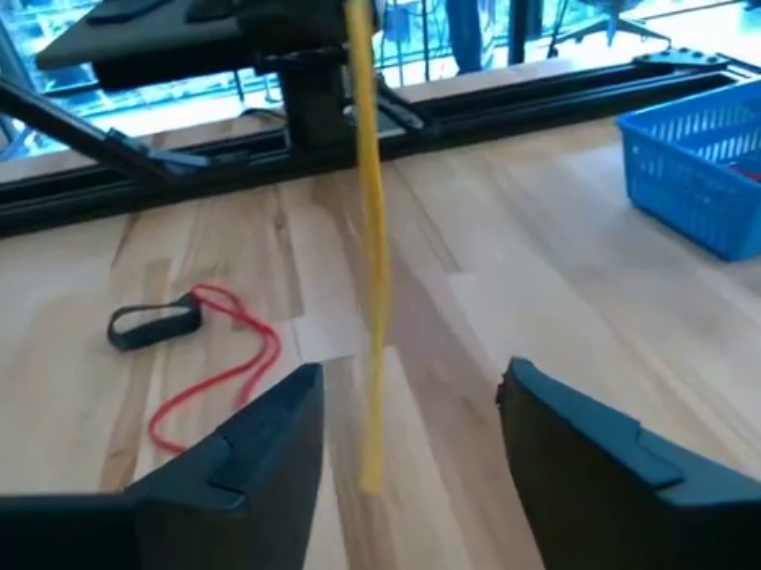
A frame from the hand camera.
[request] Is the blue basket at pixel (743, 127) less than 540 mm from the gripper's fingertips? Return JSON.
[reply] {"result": true}
